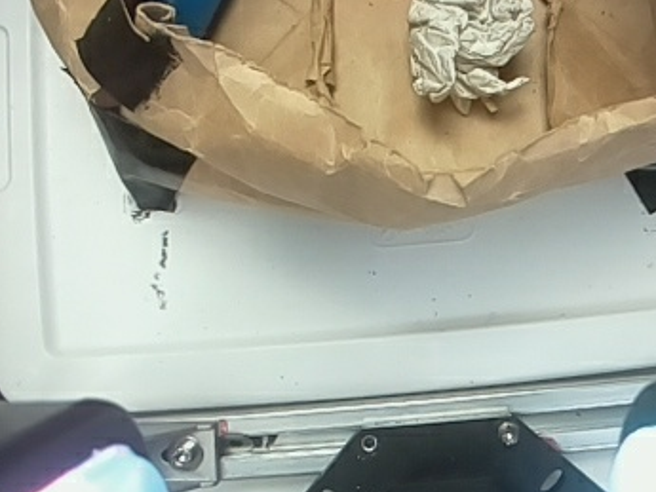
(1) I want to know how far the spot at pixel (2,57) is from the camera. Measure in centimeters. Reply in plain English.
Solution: 31.3 centimetres, roughly.
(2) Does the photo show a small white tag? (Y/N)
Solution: N
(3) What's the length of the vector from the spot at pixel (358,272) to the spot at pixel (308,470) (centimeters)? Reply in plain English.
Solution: Somewhere around 9.2 centimetres.
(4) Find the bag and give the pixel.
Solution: (360,160)
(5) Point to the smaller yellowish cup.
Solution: I can't see the smaller yellowish cup here.
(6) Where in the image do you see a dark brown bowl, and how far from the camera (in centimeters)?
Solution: This image doesn't seem to have a dark brown bowl in it.
